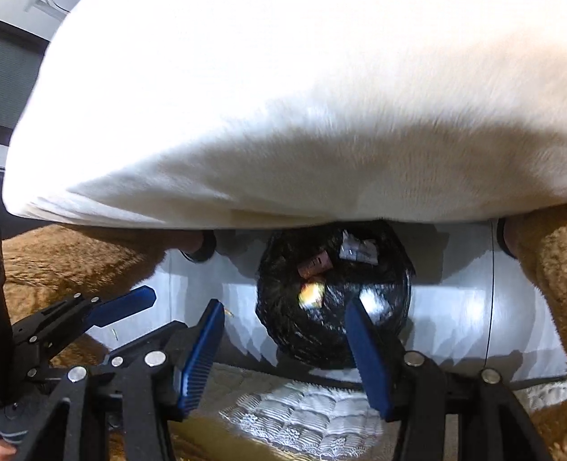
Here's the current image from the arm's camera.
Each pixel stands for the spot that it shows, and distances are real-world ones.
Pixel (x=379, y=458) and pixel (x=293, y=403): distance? 17.0 centimeters.
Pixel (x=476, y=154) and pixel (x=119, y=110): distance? 18.7 centimeters.
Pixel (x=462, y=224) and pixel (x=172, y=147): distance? 50.2 centimeters.
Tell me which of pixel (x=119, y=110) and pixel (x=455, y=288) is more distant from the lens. Pixel (x=455, y=288).
